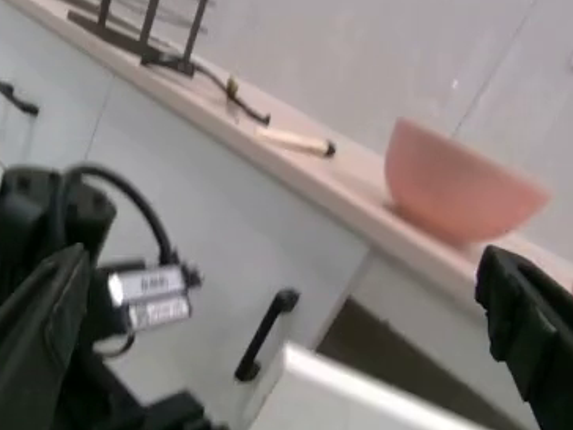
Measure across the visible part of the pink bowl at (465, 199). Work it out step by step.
Actual size ≈ 12.0 cm
Edges: (386, 157), (515, 226)
Size in the image = sqrt((515 - 386)^2 + (226 - 157)^2) = 146 px
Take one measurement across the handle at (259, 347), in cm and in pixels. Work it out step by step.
Actual size ≈ 10.0 cm
Edges: (241, 382), (291, 289)
Size in the image = sqrt((291 - 241)^2 + (382 - 289)^2) = 106 px
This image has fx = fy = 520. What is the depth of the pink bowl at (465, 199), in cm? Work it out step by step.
Depth = focal length * actual size / size in the image = 520 * 12.0 / 146 = 42.7 cm
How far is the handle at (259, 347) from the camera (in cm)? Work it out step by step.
Depth = focal length * actual size / size in the image = 520 * 10.0 / 106 = 49.1 cm
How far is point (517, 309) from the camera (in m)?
0.10
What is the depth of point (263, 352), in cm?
47.9
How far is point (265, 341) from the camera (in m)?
0.48
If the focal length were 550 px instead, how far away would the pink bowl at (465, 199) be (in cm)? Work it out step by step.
Depth = focal length * actual size / size in the image = 550 * 12.0 / 146 = 45.2 cm
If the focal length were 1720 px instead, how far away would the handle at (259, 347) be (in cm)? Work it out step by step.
Depth = focal length * actual size / size in the image = 1720 * 10.0 / 106 = 162.3 cm
